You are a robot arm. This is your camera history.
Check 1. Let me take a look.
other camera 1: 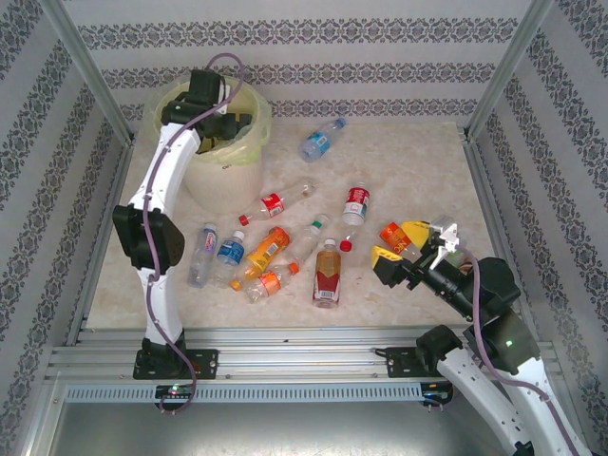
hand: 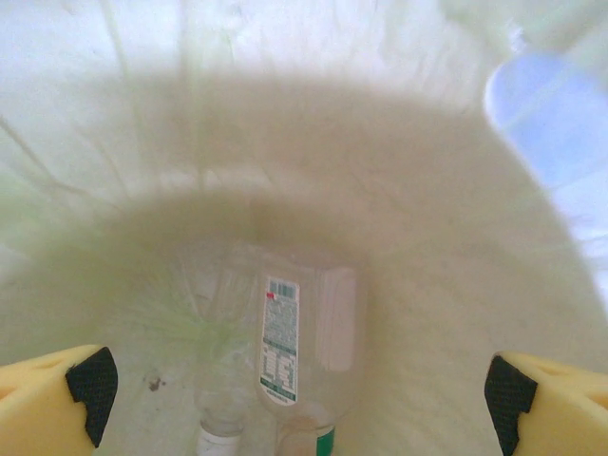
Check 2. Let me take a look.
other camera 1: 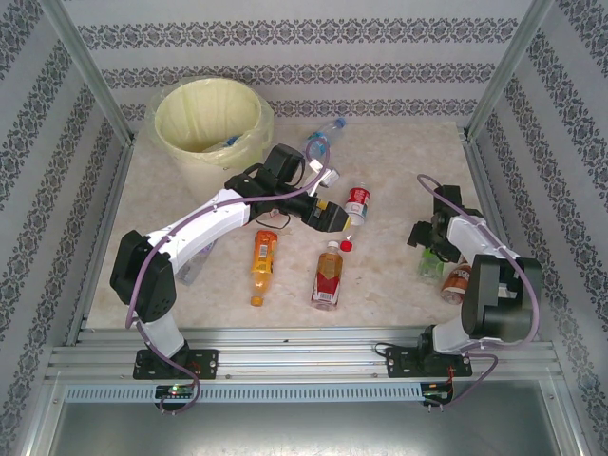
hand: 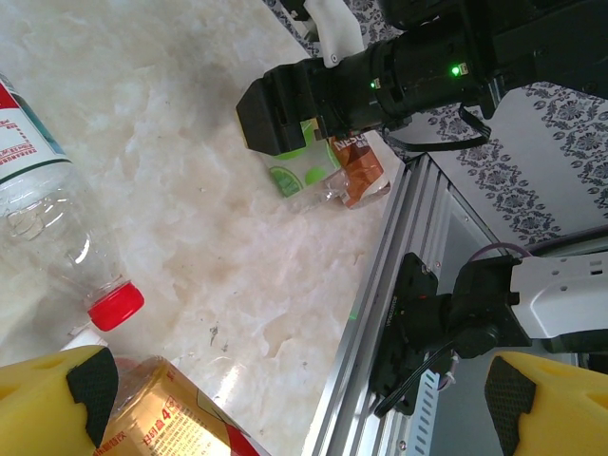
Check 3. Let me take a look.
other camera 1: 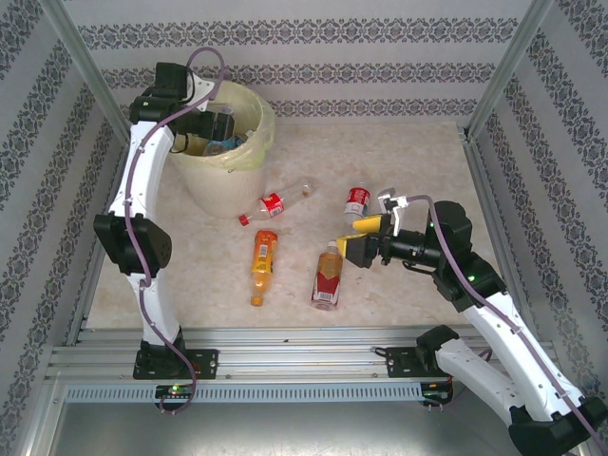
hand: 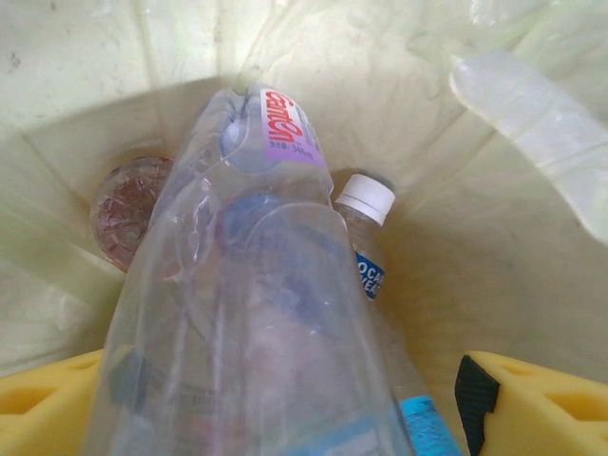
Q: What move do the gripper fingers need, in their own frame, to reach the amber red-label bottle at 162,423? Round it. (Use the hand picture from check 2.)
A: left 8 cm; down 12 cm; forward 7 cm
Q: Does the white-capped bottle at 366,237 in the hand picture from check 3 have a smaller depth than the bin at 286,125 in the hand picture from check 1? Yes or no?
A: no
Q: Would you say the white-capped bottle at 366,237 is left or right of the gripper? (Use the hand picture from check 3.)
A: right
